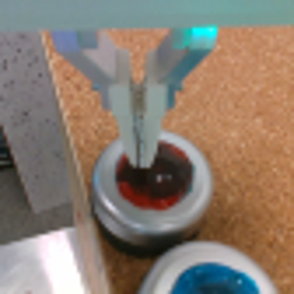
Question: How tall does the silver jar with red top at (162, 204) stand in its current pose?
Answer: It's 47 millimeters tall.

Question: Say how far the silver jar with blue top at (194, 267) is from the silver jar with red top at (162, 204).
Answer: My estimate is 35 millimeters.

